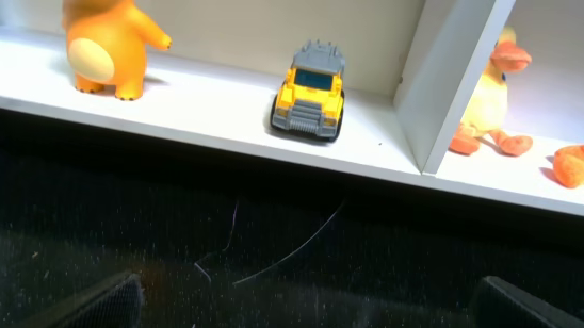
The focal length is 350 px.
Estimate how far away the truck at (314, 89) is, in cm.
28.9
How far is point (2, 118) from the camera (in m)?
0.445
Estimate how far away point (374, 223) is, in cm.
39.5
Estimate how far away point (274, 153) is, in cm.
29.9
